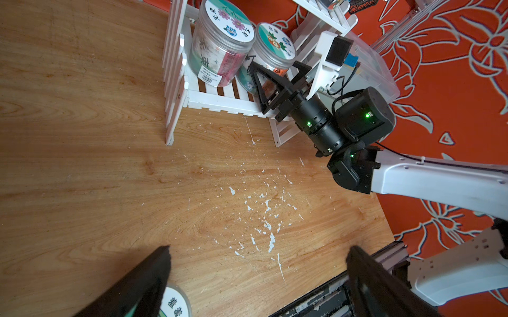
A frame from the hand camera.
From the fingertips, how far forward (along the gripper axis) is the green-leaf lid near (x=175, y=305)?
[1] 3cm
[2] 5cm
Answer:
2
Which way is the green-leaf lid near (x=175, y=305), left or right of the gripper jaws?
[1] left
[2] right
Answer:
1
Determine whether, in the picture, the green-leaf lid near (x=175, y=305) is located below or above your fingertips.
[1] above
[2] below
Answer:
2
